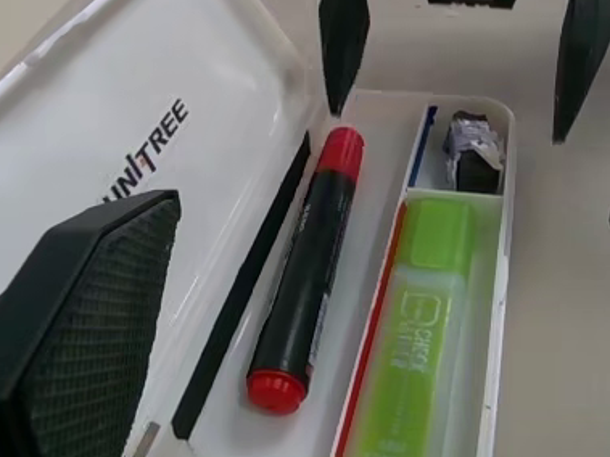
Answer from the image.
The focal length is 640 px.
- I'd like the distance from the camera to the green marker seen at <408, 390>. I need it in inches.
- 7.2 inches
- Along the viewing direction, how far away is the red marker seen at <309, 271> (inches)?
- 8.4 inches
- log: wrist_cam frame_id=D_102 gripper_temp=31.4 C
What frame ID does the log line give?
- D_102
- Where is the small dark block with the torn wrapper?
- It is in a small compartment of the white case, just beyond the capped end of the green highlighter.
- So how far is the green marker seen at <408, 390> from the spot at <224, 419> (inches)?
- 2.2 inches
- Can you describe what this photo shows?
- An open white case with compartments sits on a pale surface. It holds a black marker with red ends, a green highlighter and a small dark block in a torn wrapper. Dark gripper parts show at the edges of the view.
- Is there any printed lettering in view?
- Yes, there is printed lettering in view.
